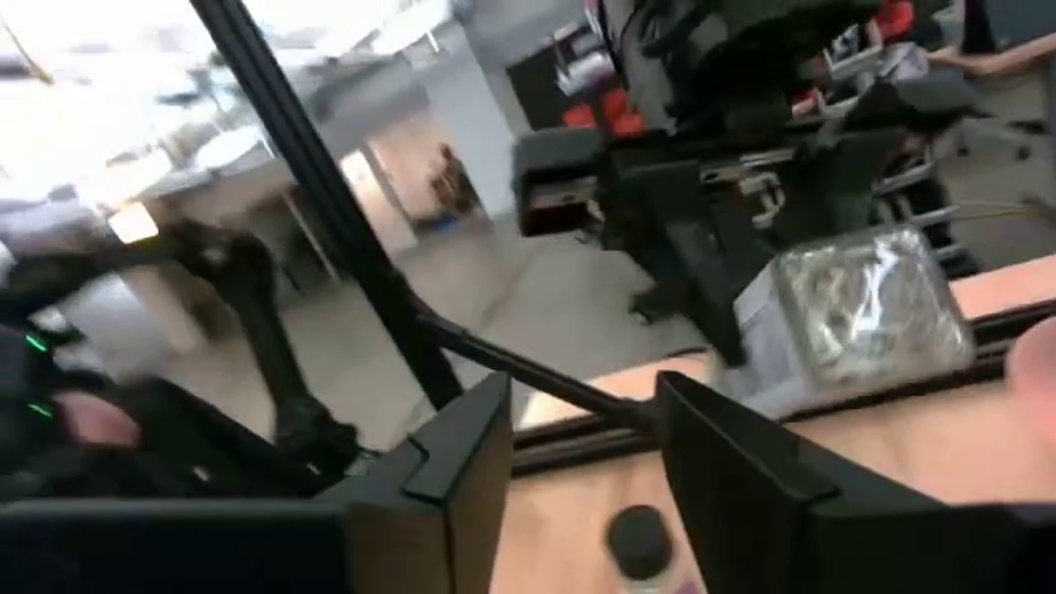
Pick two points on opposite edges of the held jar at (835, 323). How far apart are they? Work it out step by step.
Actual span: about 4.4 cm
Opposite edges: (814, 241), (855, 396)
Span in pixels = sqrt((855 - 814)^2 + (396 - 241)^2) = 160 px
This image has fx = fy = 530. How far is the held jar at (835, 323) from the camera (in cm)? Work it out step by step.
Distance from the camera = focal length * actual span / span in pixels = 530 * 4.4 / 160 = 14.6 cm
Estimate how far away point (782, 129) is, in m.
0.21
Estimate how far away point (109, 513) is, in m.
0.04
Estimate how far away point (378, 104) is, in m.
4.73
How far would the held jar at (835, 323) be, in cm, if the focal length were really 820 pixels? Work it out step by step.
Distance from the camera = focal length * actual span / span in pixels = 820 * 4.4 / 160 = 22.6 cm
